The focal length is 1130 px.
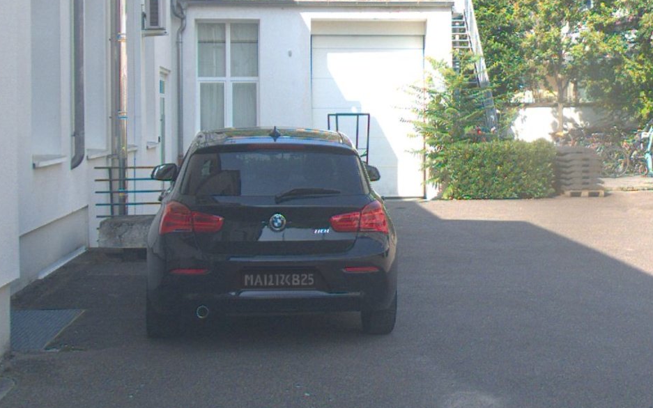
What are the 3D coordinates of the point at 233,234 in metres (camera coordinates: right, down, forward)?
(-0.60, 0.19, 7.48)

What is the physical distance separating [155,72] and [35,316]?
458 inches

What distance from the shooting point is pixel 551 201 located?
67.9 ft

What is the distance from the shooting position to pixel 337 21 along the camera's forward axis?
24.0m

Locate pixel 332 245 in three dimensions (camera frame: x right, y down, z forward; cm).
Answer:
(4, 26, 750)

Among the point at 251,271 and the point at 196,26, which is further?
the point at 196,26

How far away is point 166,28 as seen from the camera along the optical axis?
21.8 metres

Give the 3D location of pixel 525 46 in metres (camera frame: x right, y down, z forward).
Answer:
(5.33, -4.01, 29.66)

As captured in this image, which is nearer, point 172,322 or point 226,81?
point 172,322

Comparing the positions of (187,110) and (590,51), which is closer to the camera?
(187,110)

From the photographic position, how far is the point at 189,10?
23.2 meters

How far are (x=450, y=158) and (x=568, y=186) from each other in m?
2.45

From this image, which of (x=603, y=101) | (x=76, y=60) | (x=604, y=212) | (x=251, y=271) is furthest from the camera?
(x=603, y=101)

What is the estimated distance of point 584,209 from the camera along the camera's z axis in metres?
19.2

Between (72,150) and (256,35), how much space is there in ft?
39.2

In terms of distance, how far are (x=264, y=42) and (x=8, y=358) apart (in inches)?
655

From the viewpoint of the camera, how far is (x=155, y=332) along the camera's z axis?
8.06m

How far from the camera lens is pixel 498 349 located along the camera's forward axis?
25.2ft

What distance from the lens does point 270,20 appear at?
76.5 feet

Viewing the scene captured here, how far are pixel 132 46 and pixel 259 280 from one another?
10.5 meters

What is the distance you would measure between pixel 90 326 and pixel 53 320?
539 millimetres

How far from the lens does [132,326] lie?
8.48 metres

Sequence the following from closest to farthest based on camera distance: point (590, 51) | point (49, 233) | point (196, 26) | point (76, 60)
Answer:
point (49, 233)
point (76, 60)
point (196, 26)
point (590, 51)
